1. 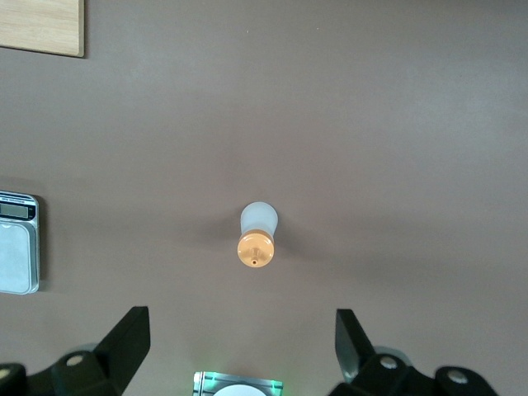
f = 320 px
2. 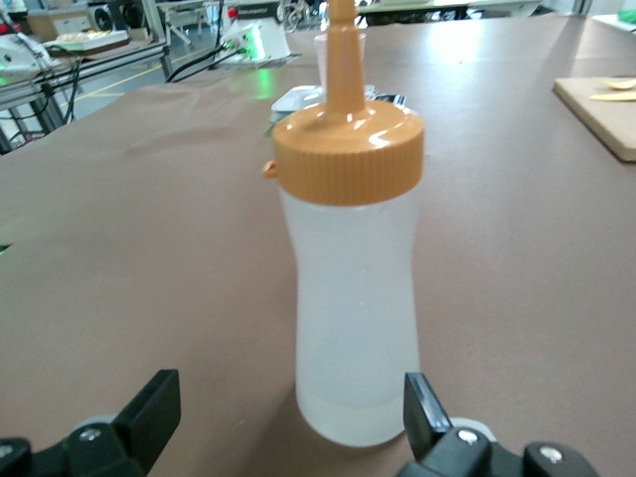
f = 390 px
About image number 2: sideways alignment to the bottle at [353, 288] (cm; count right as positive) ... 2.3
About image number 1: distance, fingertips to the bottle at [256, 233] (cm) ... 30.0
